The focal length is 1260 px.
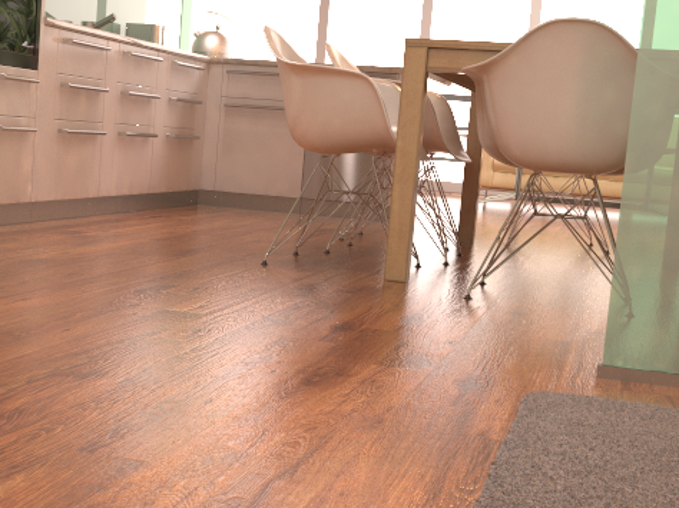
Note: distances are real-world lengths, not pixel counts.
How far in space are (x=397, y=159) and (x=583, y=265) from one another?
5.22 feet

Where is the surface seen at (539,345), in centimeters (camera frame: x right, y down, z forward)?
(48, 23, 315)

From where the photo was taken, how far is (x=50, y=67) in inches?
218

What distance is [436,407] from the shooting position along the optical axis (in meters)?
2.30

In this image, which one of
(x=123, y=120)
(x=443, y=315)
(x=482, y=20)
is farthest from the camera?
(x=482, y=20)

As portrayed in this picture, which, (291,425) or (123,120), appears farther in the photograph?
(123,120)

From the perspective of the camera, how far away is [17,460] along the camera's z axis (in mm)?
1681

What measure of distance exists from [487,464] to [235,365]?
2.46 ft

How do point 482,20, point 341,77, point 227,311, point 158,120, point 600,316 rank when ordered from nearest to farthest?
point 227,311
point 600,316
point 341,77
point 158,120
point 482,20

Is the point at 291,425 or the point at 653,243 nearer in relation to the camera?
the point at 291,425

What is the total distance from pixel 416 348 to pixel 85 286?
106 cm

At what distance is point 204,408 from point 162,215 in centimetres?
455

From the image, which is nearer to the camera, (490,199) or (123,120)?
(123,120)

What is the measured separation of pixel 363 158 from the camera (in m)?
7.51

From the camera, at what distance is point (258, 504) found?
159cm

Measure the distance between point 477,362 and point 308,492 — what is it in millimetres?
1207

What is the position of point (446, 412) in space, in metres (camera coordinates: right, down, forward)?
(0.19, 0.28, 2.26)

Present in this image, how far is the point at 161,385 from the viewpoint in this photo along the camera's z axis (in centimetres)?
226

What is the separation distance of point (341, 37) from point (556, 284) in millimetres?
8345

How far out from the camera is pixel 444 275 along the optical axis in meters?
4.66

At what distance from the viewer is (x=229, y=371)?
246cm

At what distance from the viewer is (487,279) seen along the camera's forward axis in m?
4.64

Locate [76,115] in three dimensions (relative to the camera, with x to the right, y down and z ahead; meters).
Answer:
(-1.23, -0.65, 5.84)
